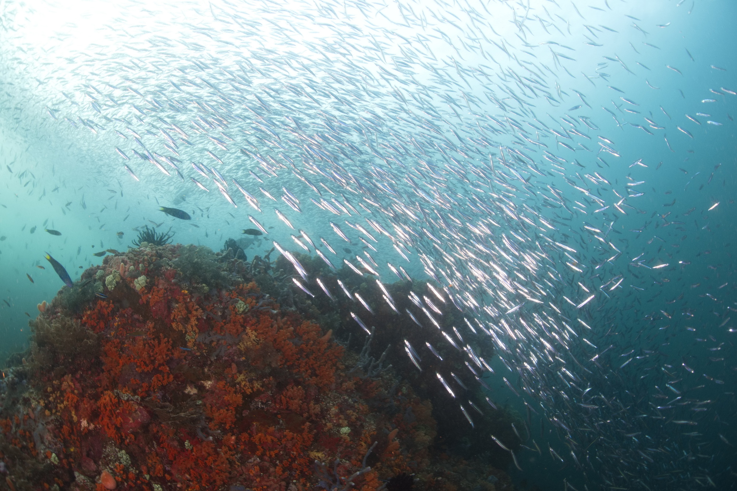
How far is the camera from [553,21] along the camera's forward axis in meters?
29.7

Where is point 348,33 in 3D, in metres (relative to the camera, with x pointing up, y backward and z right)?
(8.97, -12.55, -0.84)

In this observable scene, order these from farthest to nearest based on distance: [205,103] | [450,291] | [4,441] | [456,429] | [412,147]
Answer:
[412,147]
[205,103]
[450,291]
[456,429]
[4,441]

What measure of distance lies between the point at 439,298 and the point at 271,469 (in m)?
5.99

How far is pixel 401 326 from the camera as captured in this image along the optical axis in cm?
766

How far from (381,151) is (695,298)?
68640 mm

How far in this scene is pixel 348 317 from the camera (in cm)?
721

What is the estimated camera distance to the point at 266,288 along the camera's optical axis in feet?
18.2

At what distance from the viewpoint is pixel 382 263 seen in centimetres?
3853

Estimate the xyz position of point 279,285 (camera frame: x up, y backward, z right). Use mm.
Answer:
(-810, -6008, -1804)

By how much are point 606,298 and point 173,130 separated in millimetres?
18529

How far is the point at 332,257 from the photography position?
37.9 meters

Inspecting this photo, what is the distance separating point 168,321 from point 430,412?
4.68 metres

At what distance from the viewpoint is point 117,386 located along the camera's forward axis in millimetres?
3807

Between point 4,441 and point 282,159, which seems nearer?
point 4,441

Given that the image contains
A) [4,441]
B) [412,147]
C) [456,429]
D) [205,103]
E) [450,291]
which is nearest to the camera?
[4,441]

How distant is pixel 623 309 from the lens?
14.7 metres

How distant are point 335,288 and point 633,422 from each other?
14158mm

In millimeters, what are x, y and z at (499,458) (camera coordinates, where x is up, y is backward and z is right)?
(-5969, -8328, 3681)

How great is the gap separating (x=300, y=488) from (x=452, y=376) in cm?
486

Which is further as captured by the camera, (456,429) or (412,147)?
(412,147)

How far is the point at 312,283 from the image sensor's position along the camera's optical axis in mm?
7684

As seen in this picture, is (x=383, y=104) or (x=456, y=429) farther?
(x=383, y=104)
